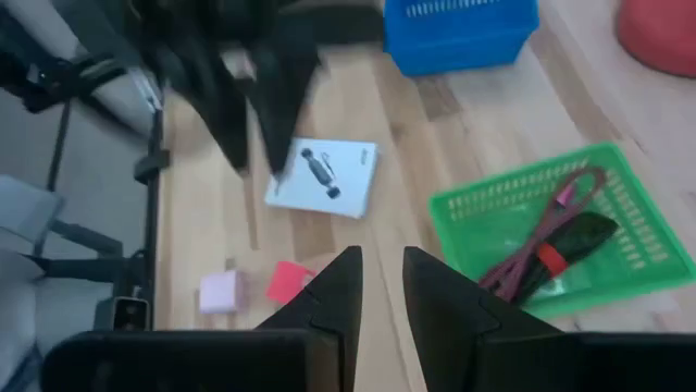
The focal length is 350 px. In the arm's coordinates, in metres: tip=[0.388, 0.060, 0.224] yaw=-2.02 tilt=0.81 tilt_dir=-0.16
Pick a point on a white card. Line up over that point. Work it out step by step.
White card: pixel (324, 184)
Spot straight below the gripper: (436, 320)
Gap right in the picture ~ -0.106 m
Gap up in the picture ~ 0.141 m
Picture right, in the arm's axes = (cos(yaw), sin(yaw)) = (cos(-2.02), sin(-2.02)) = (-0.434, -0.901)
Picture up, in the arm's axes = (-sin(yaw), cos(yaw)) = (0.901, -0.434)
Move = gap right * picture right + gap up * picture up = -0.106 * (-0.434, -0.901) + 0.141 * (0.901, -0.434) = (0.173, 0.034) m
Goal = tip + move = (0.388, 0.060) + (0.173, 0.034) = (0.561, 0.094) m
Distance to move = sqrt(0.173**2 + 0.034**2) = 0.176 m
Lined up before moving (within 0.02 m)? 0.176 >= 0.02, so no
